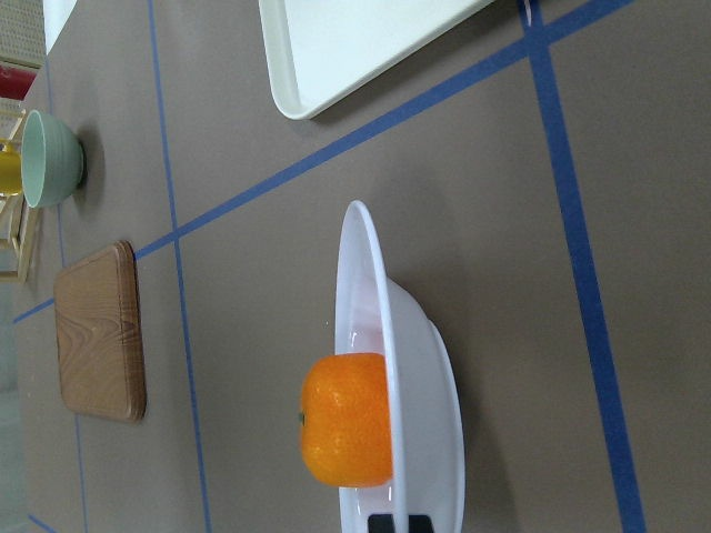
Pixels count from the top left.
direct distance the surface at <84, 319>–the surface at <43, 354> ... 0.298 m
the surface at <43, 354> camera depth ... 0.916 m
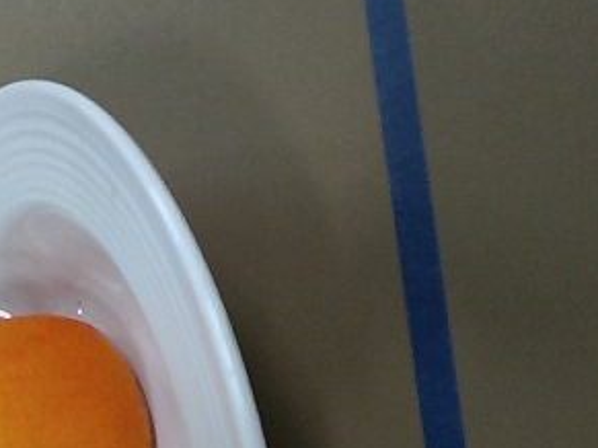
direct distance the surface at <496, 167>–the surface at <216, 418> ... 0.088 m
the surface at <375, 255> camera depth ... 0.226 m
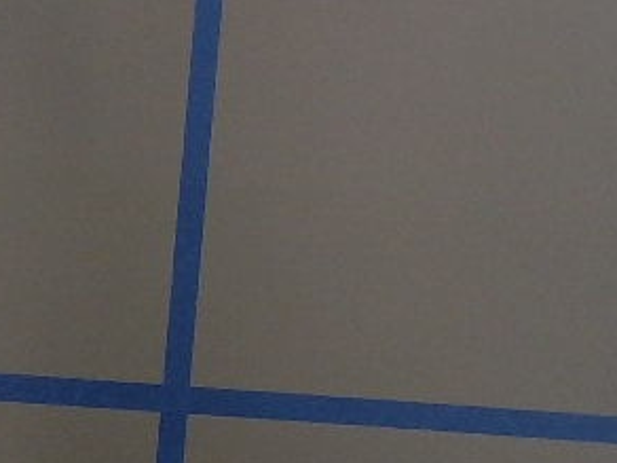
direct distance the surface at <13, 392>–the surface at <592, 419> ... 0.213 m
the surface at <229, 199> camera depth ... 0.365 m
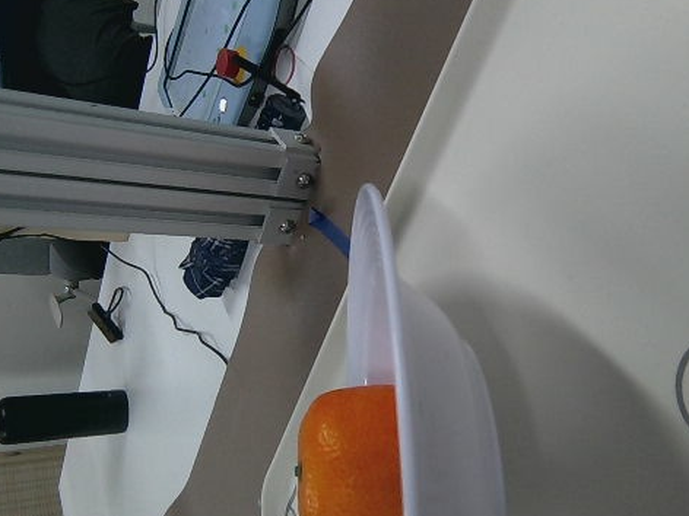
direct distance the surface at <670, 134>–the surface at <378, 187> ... 0.162 m
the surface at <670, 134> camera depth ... 0.220 m
